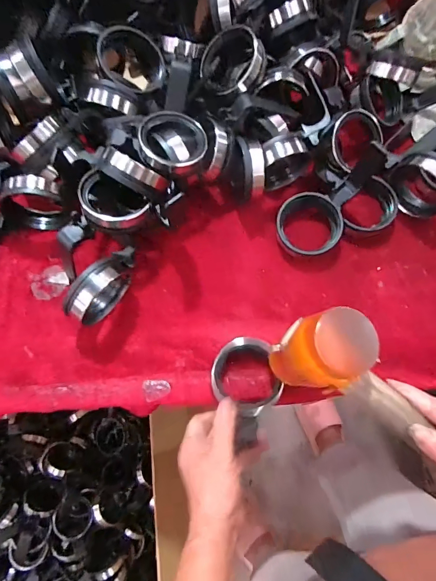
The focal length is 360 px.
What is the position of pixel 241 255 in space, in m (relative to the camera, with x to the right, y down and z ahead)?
(0.027, -0.040, 0.413)

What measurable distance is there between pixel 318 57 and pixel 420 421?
0.41 meters

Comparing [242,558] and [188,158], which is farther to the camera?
[242,558]

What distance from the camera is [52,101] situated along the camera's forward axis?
0.39 meters

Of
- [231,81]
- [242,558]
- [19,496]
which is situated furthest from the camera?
[242,558]

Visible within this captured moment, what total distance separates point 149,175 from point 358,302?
0.26m

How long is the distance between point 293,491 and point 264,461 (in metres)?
0.11

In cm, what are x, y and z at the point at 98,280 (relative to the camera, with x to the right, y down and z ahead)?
(-11.4, -1.0, 34.1)

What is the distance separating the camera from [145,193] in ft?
1.17

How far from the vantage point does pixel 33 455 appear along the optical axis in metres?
0.75

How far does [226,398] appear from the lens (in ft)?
1.13

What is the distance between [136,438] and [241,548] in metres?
0.42

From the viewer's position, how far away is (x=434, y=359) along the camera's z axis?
0.38 metres

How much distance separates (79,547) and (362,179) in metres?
0.82

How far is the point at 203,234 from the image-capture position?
421 millimetres

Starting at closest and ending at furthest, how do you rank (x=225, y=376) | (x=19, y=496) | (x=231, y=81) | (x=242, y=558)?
(x=225, y=376) → (x=231, y=81) → (x=19, y=496) → (x=242, y=558)

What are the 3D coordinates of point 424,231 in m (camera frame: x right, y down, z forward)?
(0.241, -0.069, 0.419)

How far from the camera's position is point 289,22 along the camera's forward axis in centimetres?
41.1

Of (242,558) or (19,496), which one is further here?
(242,558)

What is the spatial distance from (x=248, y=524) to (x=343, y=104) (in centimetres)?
98.7

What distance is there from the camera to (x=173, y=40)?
1.348ft

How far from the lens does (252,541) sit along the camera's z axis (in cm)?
92.7
